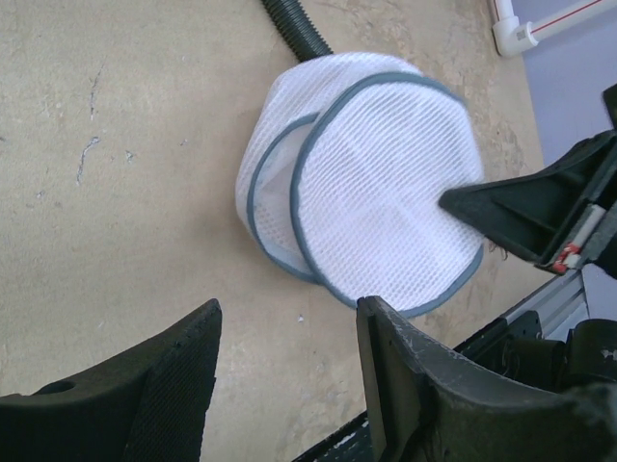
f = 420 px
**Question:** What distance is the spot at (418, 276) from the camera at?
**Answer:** 11.1 inches

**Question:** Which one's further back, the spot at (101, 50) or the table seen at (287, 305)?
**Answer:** the table seen at (287, 305)

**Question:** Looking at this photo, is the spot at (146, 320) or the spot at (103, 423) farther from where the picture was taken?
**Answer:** the spot at (146, 320)

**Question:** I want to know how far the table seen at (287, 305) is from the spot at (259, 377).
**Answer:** 2.2 inches

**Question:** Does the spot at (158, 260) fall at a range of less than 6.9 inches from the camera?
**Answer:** no

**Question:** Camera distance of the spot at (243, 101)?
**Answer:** 12.1 inches

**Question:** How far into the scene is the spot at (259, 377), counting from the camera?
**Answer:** 11.4 inches

